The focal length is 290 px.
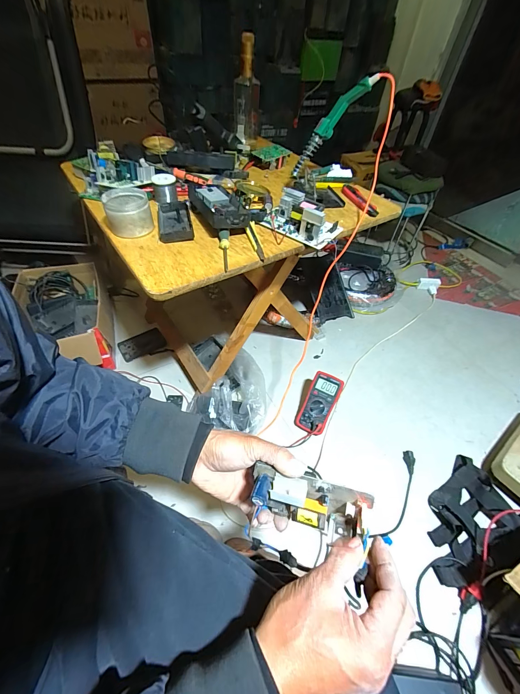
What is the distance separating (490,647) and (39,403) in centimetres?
95.5

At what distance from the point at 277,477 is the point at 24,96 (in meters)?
1.200

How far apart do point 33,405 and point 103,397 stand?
0.064 meters

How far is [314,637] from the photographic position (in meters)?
0.216

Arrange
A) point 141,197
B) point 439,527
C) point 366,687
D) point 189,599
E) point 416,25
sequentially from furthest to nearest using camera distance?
point 416,25 → point 439,527 → point 141,197 → point 189,599 → point 366,687

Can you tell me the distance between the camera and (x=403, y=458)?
2.857 feet

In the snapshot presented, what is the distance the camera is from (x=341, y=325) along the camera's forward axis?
3.978 feet

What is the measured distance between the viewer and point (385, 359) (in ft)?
3.646

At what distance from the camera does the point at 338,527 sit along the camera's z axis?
31.5 centimetres

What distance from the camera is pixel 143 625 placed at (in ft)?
0.858

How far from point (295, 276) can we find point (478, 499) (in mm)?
1003

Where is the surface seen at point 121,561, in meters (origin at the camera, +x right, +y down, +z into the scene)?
(-0.139, 0.216, 0.297)

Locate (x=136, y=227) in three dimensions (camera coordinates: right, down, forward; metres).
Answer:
(-0.236, -0.228, 0.562)

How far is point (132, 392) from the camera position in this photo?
333 mm

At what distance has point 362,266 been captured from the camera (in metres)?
1.388

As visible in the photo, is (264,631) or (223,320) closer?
(264,631)

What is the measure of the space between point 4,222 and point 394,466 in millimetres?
1493

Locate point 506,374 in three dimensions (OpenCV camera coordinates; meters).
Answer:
(0.902, 0.100, 1.079)

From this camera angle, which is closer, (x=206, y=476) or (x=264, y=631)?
(x=264, y=631)

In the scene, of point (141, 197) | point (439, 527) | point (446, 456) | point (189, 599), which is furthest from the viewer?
point (446, 456)

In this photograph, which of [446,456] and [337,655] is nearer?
[337,655]

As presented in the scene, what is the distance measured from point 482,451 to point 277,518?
2.810 feet

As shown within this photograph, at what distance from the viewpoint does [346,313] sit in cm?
124.1
